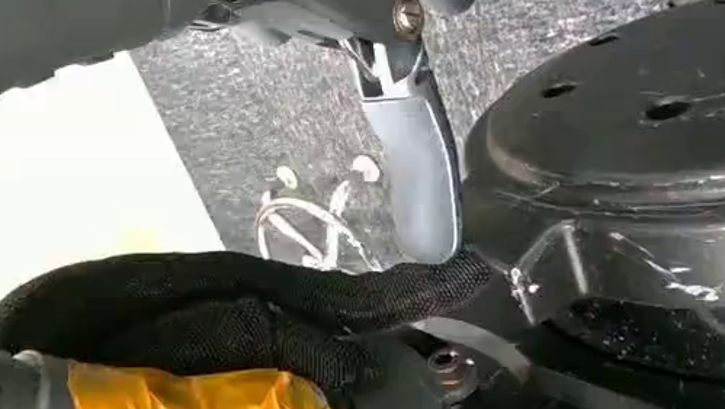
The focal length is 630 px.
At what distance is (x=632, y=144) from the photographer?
0.108 meters

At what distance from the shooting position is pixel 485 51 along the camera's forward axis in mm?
834

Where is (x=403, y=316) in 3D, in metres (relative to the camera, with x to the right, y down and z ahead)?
(0.009, 0.023, 0.133)

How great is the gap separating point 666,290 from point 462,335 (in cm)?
4.8

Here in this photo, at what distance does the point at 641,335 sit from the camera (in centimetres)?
11.4

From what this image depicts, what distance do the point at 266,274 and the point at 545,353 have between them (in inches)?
2.33

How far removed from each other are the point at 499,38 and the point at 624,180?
756 mm

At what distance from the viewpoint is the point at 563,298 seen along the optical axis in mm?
111

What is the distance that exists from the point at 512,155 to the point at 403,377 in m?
0.049

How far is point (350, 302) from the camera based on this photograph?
5.18 inches

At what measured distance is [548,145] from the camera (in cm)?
12.0

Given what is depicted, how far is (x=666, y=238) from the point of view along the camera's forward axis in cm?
9.6

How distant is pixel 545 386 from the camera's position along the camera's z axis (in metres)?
0.124

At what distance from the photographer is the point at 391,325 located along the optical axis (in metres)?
0.133

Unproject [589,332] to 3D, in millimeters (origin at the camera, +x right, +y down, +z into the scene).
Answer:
(44, 25, 123)

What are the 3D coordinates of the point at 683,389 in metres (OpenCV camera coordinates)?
(0.056, 0.032, 0.110)
